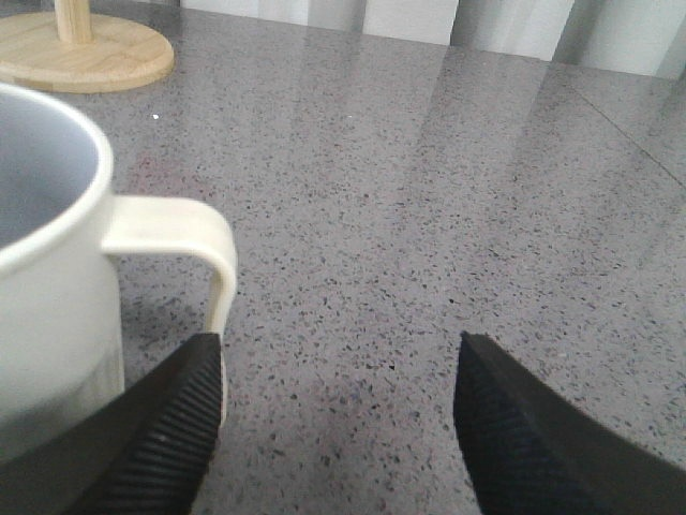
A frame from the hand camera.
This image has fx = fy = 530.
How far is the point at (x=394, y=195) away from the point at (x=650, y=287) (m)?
~0.140 m
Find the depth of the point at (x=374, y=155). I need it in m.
~0.339 m
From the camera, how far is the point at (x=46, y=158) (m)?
~0.132 m
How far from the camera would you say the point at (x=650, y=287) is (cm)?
~27.2 cm
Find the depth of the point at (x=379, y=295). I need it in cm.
~23.2 cm
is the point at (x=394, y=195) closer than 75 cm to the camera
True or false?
True
